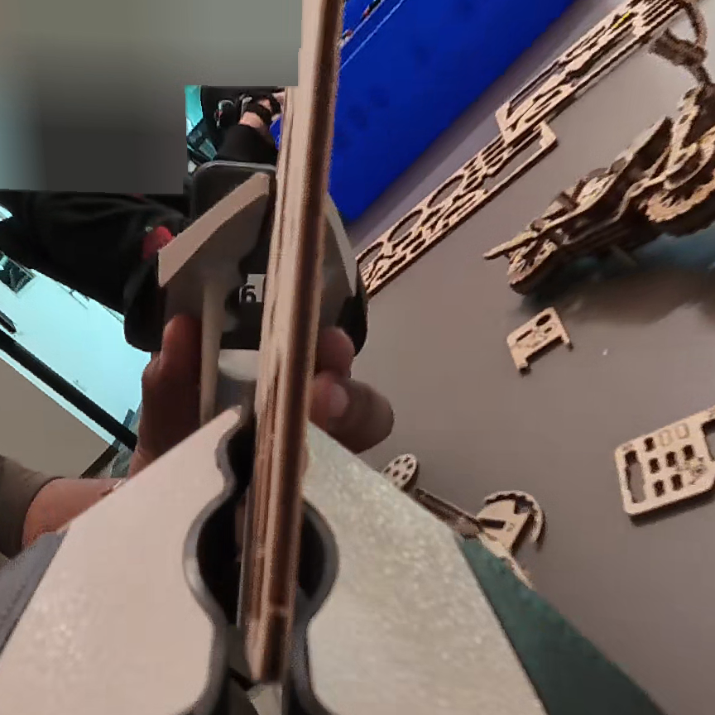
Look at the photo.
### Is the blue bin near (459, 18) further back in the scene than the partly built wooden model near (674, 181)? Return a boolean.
True

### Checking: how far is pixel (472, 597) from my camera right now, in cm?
Close to 8.4cm.

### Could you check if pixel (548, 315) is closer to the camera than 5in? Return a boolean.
False

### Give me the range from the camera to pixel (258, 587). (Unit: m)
It's about 0.090m away.

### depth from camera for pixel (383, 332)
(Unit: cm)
About 42.2cm.

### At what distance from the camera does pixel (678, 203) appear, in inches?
The camera is 9.4in from pixel (678, 203).

